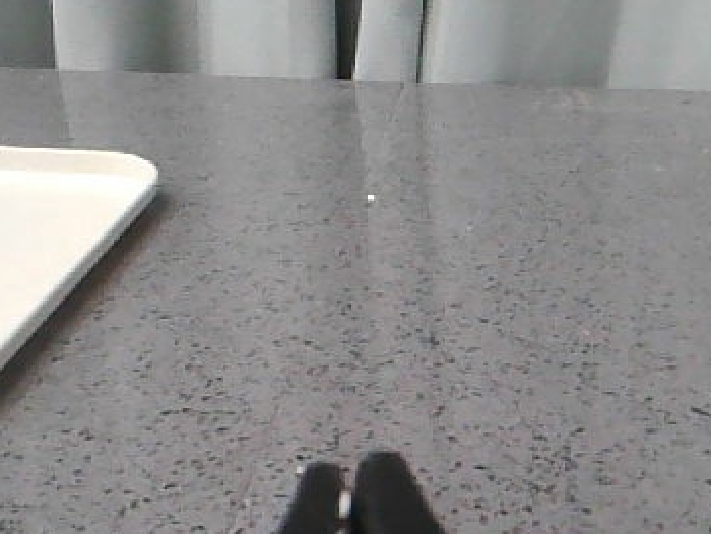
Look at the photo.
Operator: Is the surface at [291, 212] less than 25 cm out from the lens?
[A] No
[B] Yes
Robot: A
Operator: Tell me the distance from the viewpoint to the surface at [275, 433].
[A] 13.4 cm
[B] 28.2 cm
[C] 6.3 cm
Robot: B
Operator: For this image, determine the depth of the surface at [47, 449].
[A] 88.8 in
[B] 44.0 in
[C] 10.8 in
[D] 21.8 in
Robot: C
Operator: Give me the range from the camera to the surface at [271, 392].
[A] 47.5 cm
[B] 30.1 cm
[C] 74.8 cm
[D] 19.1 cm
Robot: B
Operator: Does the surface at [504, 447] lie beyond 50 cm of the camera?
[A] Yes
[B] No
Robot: B
